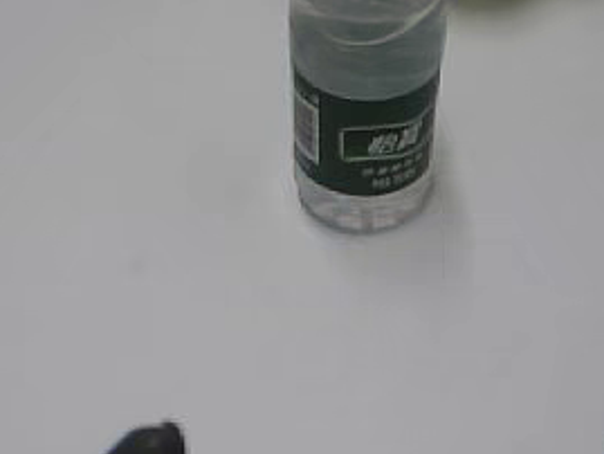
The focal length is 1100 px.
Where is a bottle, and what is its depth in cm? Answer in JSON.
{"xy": [364, 7], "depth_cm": 38.2}
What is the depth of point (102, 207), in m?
0.467
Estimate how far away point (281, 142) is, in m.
0.495
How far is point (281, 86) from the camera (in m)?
0.520
